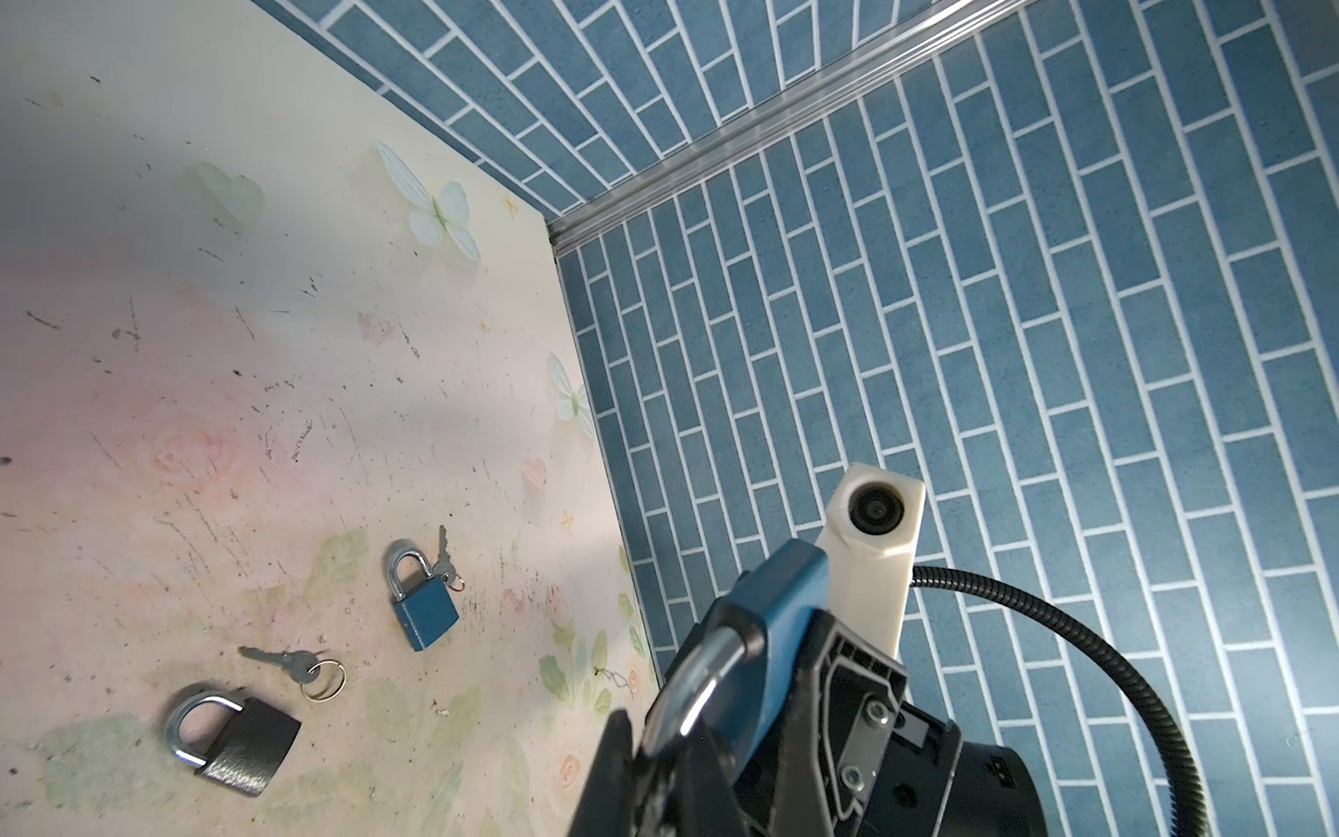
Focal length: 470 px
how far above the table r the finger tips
24.7 cm

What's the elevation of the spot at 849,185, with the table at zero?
37.9 cm

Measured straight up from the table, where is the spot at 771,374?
23.4 cm

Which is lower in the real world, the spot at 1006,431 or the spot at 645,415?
the spot at 645,415

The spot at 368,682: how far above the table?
0.0 cm

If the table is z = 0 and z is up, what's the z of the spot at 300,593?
0.0 cm

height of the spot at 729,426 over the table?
16.2 cm

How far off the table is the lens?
29.6 cm

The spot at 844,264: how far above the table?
35.1 cm

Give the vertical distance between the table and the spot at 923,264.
43.1 cm

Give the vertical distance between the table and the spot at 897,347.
38.2 cm

